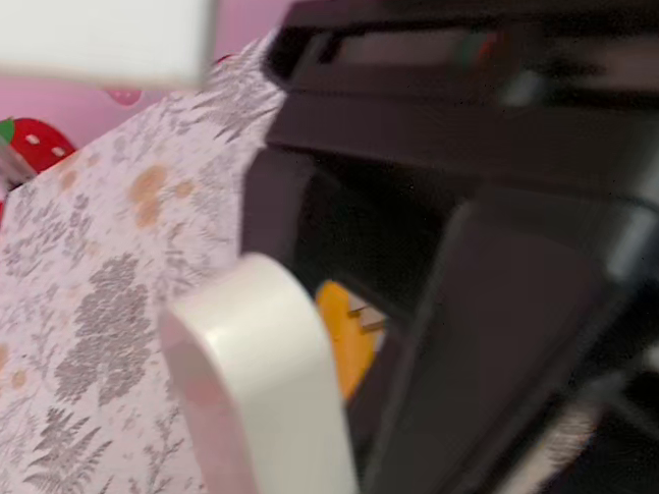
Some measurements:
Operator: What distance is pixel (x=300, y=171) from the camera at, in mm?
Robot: 126 mm
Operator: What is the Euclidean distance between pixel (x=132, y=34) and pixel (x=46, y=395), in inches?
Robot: 21.5 in
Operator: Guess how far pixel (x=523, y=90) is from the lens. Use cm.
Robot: 10.7 cm
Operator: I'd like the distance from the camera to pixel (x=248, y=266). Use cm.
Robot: 10.5 cm
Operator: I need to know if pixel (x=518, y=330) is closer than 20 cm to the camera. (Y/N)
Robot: Y
